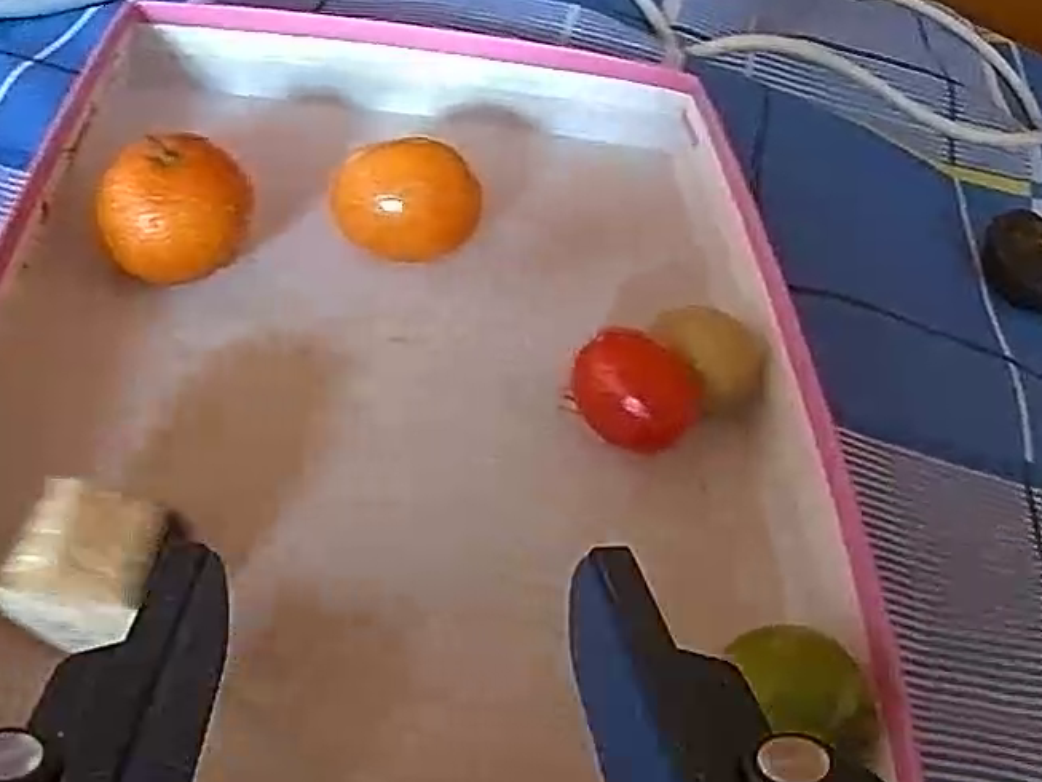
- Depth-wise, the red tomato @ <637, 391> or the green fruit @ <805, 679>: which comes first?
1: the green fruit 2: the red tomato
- 1
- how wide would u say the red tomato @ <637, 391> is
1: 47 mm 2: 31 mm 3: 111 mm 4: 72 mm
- 2
